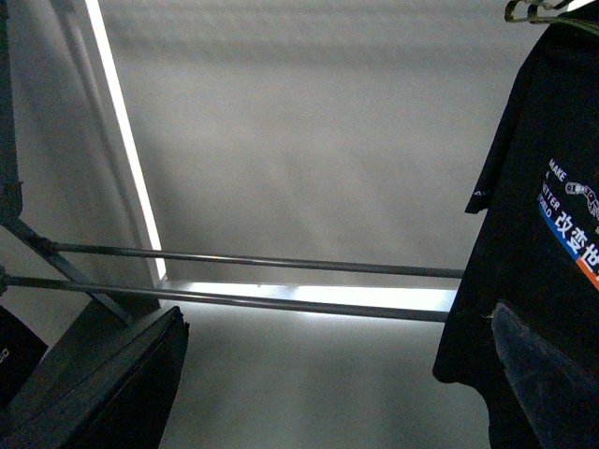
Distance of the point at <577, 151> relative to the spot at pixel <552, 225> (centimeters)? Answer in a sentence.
Taking depth into account, the spot at pixel <552, 225> and the point at <577, 151> are 11.7cm apart.
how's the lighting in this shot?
It's dim overall, with bright strips of light coming in at the left and behind the rails.
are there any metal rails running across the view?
Yes, two thin metal rails run across it.
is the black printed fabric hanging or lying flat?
It's hanging at the right side of the view.
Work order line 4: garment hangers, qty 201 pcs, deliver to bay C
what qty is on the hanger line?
201 pcs
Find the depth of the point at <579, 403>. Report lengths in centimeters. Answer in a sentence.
Relative to the camera, the point at <579, 403> sits at a depth of 7.2cm.
